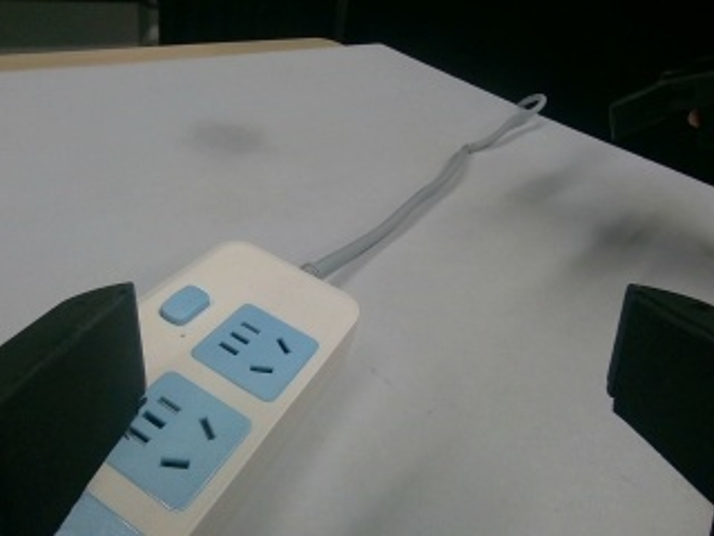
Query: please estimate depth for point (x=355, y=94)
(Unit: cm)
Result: 48.6 centimeters
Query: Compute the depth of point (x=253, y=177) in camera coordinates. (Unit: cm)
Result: 32.3 centimeters
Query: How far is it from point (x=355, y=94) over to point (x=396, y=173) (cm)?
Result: 15.2 centimeters
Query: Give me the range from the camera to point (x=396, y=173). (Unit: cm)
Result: 37.7 centimeters
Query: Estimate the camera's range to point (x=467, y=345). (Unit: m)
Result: 0.247 meters
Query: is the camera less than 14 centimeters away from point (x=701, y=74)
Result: No
